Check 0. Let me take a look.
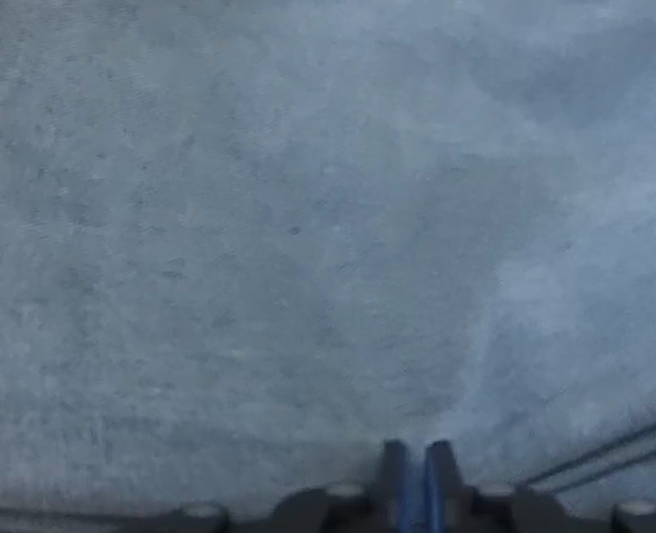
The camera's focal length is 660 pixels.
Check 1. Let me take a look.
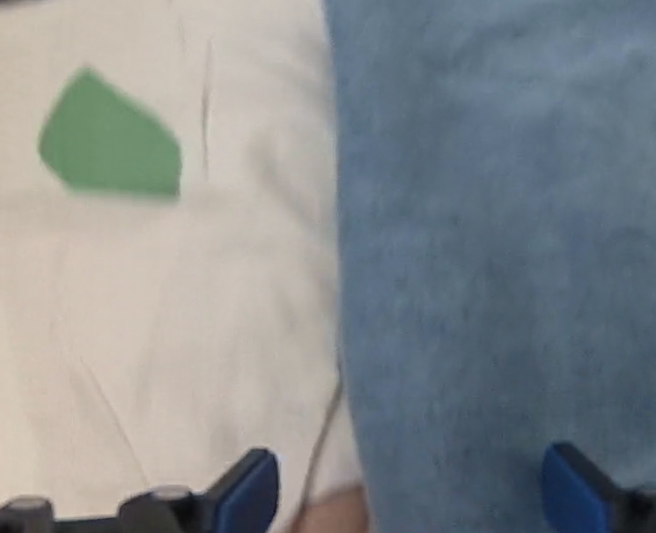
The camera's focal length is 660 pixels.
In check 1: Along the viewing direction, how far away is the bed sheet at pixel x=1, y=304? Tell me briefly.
232 mm or so.
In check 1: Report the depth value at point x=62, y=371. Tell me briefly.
Roughly 221 mm from the viewpoint.
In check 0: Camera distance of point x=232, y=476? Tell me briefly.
Approximately 135 mm.
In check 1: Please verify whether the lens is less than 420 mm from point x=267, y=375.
yes
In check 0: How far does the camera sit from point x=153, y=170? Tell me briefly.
About 159 mm.
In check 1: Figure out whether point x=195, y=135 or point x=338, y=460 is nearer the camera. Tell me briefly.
The nearer one is point x=338, y=460.
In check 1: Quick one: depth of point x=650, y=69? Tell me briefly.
Point x=650, y=69 sits about 228 mm away.
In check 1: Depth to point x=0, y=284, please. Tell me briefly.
235 mm.
